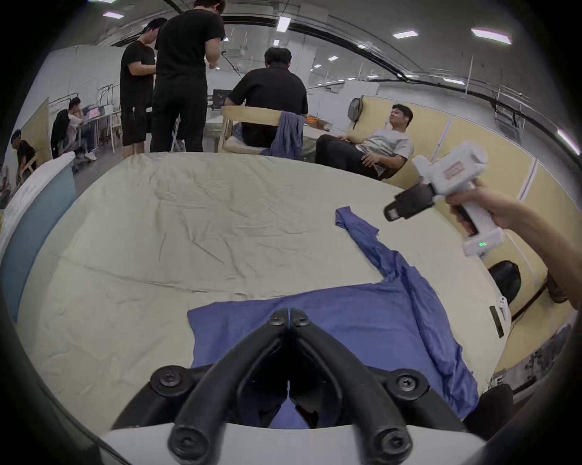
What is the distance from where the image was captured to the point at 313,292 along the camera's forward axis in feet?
0.969

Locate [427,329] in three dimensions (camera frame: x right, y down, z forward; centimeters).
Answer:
(29.2, 20.6, 25.5)

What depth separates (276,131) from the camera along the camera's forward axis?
954 mm

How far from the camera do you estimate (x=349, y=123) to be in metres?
2.693

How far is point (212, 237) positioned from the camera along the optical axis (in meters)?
0.335

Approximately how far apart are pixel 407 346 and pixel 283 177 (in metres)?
0.632

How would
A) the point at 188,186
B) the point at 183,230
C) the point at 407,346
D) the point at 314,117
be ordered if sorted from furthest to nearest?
the point at 314,117 > the point at 188,186 > the point at 183,230 > the point at 407,346

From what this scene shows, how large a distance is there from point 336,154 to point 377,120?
1732 mm

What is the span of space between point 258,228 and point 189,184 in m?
0.287

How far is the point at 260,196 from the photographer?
49.2 centimetres

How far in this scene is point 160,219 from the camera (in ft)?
1.090

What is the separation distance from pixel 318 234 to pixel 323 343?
36.6 cm

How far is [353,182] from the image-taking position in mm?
800

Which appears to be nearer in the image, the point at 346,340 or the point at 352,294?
the point at 346,340

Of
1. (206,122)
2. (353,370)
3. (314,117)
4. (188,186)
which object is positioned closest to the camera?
(353,370)

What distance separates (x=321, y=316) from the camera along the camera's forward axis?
0.861 ft

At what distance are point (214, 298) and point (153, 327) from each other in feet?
0.372

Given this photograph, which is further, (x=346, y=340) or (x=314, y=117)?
(x=314, y=117)

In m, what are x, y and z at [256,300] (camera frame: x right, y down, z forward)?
(-0.054, 0.106, 0.255)

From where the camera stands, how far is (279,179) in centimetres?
61.0

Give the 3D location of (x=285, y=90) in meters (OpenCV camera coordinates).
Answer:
(-0.037, -0.903, 0.839)

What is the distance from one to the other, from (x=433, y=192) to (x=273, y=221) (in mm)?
347
